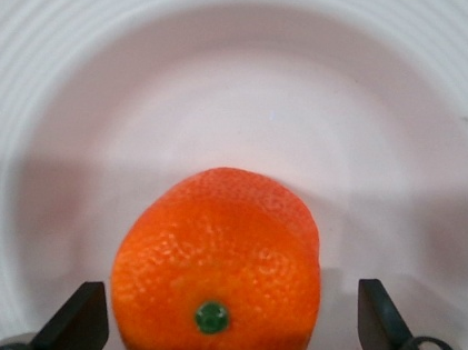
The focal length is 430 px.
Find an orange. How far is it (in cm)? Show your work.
Pixel: (217, 266)
Opposite edges: (120, 247), (317, 313)
Apparent size = sqrt((317 - 120)^2 + (313 - 247)^2) = 208 px
Real size: about 6.0 cm
Depth = focal length * real size / apparent size = 430 * 6.0 / 208 = 12.4 cm
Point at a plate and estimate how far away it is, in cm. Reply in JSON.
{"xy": [288, 32], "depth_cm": 14.0}
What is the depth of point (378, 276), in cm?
16.3
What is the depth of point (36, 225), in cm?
15.0
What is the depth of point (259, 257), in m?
0.12
